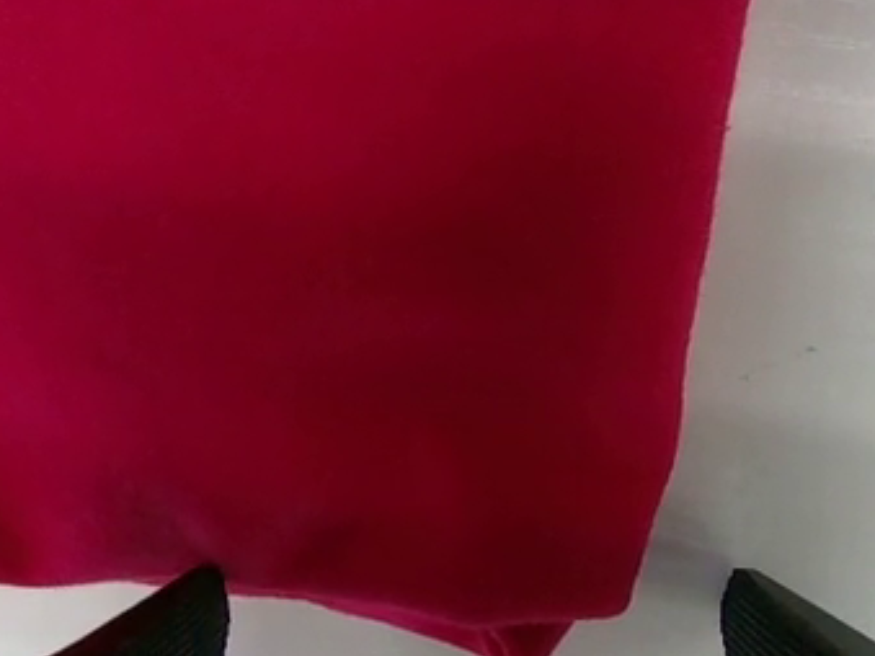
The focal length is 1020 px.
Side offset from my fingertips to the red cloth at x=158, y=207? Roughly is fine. Close to 0.04 m to the left.
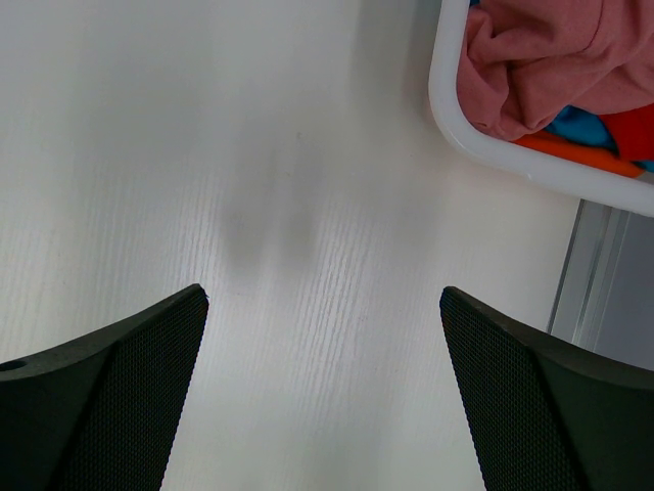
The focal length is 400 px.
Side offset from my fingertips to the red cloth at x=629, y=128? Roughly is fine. Close to 0.18 m to the right.
